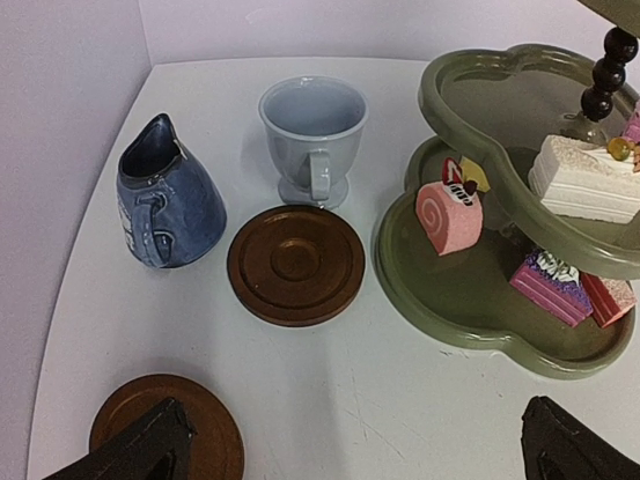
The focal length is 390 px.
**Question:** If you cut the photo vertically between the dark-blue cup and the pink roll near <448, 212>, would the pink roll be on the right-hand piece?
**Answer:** Yes.

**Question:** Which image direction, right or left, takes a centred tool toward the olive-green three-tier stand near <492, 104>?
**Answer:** Right.

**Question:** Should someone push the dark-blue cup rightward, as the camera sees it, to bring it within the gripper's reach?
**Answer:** Yes.

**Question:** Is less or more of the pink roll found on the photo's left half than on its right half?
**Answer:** Less.

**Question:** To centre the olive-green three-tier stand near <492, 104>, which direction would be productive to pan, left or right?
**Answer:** Right.

